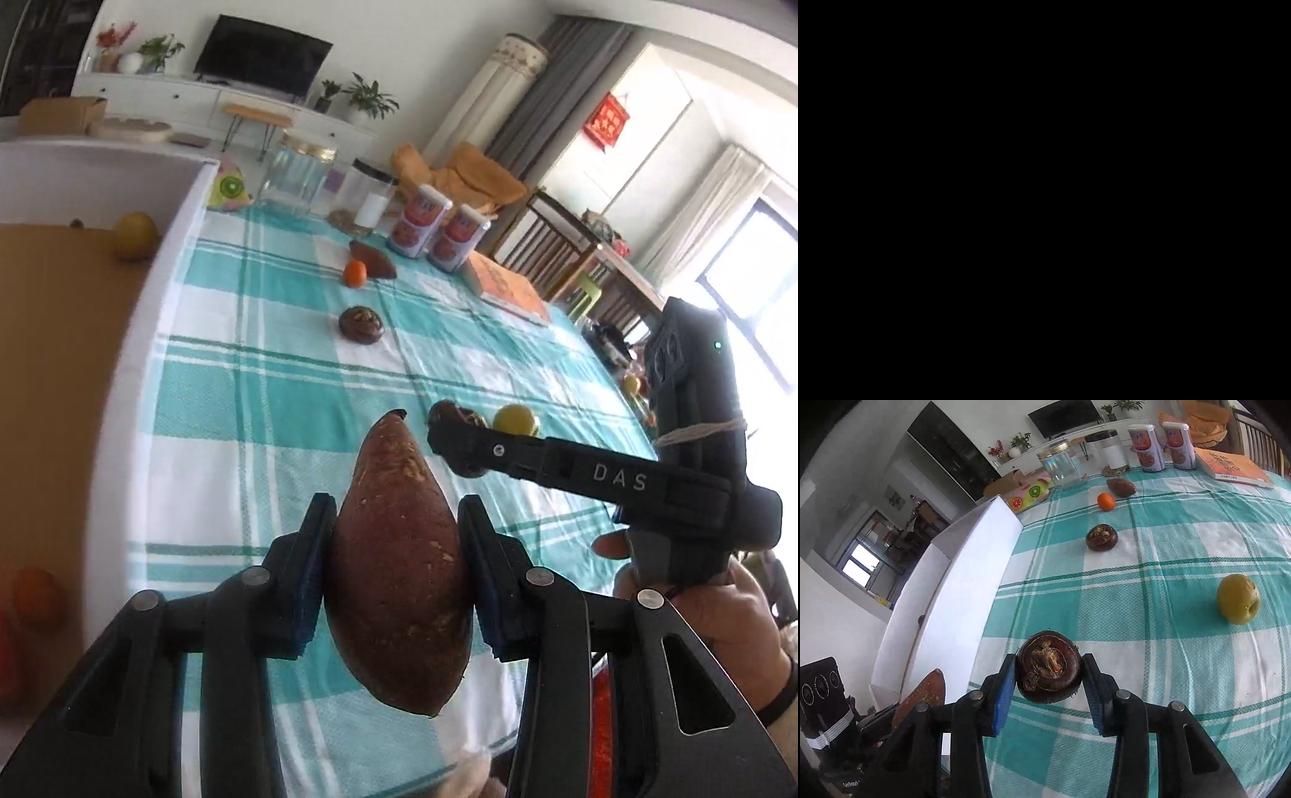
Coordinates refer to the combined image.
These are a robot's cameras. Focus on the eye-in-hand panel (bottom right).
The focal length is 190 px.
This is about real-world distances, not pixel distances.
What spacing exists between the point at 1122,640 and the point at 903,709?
0.727ft

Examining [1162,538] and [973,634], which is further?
[973,634]

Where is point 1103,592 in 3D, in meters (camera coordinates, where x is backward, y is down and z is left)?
(-0.221, -0.022, -0.067)

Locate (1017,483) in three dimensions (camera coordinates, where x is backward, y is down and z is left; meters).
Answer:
(-2.220, -1.814, 0.451)

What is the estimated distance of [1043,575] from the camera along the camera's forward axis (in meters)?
0.290

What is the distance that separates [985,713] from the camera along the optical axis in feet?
0.227

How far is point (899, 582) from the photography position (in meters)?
3.544

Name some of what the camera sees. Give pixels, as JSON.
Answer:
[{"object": "orange book", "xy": [1233, 467]}, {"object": "yellow apple", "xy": [1239, 599]}, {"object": "round dark brown water chestnut", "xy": [1049, 671]}]

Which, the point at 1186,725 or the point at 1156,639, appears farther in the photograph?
the point at 1156,639

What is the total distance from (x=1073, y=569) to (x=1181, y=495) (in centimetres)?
25.6

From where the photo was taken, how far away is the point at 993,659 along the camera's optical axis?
0.847 ft

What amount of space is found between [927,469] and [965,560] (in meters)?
4.527

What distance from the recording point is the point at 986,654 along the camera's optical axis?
0.881 feet

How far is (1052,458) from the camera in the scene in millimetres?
338

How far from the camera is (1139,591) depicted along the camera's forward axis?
198 millimetres

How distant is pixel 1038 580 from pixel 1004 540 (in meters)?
0.134

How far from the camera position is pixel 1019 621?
267 mm

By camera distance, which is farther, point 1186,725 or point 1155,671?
point 1155,671
